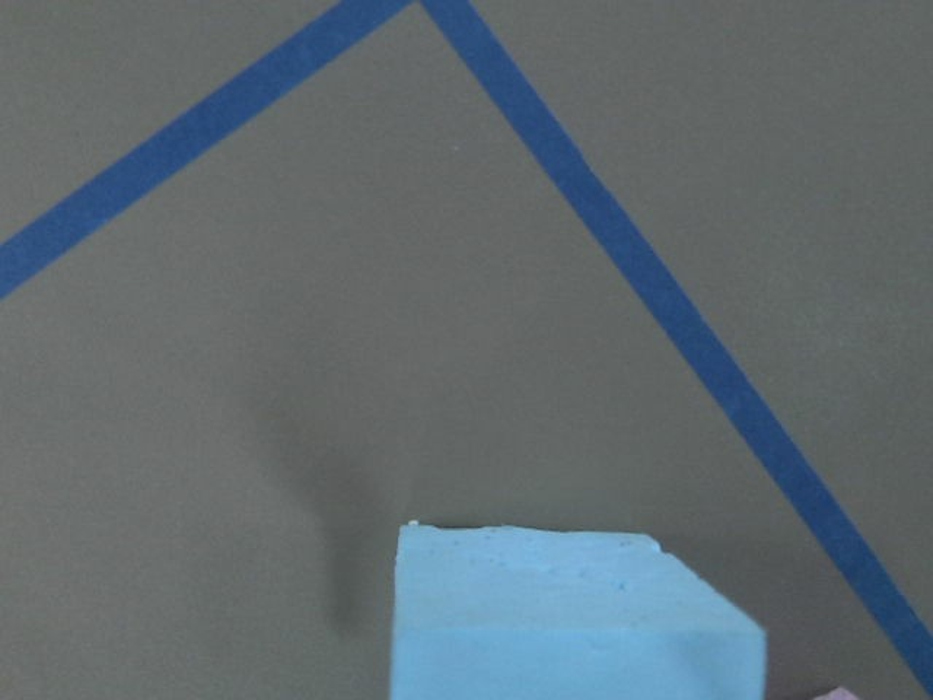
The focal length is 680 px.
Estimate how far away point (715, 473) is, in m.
0.172
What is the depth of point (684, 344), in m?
0.171
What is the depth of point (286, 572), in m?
0.163
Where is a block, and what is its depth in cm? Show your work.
Location: (513, 613)
Endpoints: (395, 611), (741, 611)
Span in the image = 741 − 395 = 346 px
Physical span ≈ 6.0 cm
Distance from the camera = focal length × physical span ÷ span in the image = 680 × 6.0 ÷ 346 = 11.8 cm
